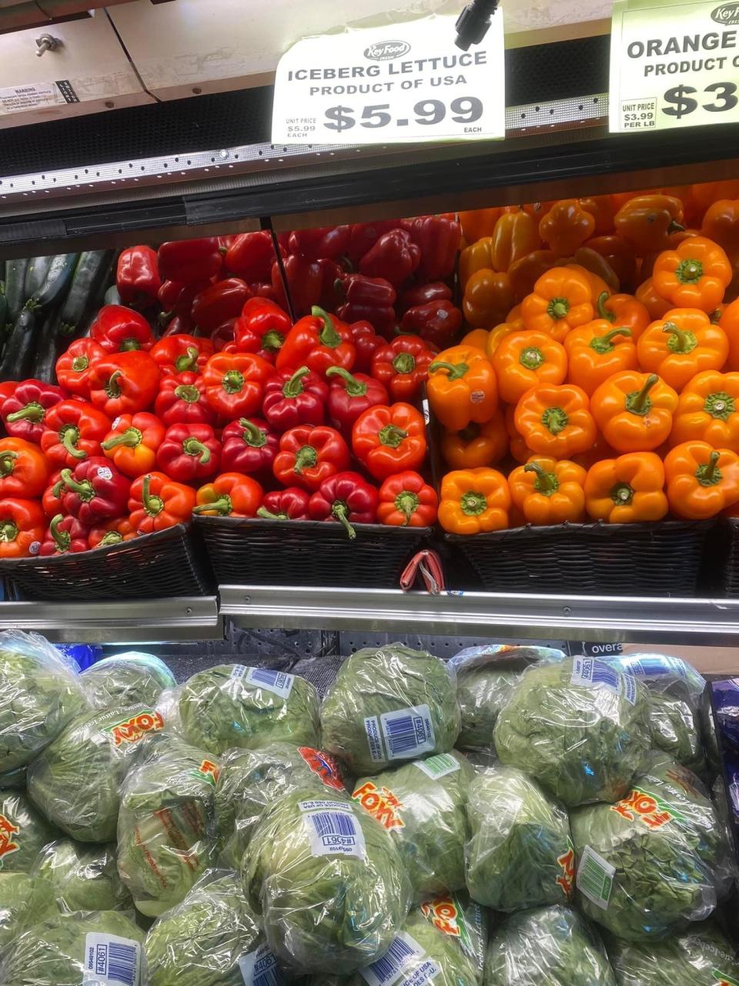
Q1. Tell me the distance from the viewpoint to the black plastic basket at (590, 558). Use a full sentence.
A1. The camera sees the black plastic basket at (590, 558) at a depth of 832 millimetres.

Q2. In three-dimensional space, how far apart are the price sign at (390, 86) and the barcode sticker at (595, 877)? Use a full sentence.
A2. The price sign at (390, 86) and the barcode sticker at (595, 877) are 675 millimetres apart.

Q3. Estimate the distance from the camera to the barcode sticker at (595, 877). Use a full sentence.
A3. The distance from the camera to the barcode sticker at (595, 877) is 718 millimetres.

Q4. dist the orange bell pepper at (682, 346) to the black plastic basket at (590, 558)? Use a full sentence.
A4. Measured point to point, the orange bell pepper at (682, 346) and the black plastic basket at (590, 558) are 239 millimetres apart.

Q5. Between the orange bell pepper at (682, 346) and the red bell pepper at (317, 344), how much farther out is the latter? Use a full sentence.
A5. Measured from the camera, the red bell pepper at (317, 344) sits behind the orange bell pepper at (682, 346) by 185 millimetres.

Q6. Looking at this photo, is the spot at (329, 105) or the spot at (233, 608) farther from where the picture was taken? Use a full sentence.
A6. As for the spot at (329, 105) and the spot at (233, 608), the farther away is the spot at (233, 608).

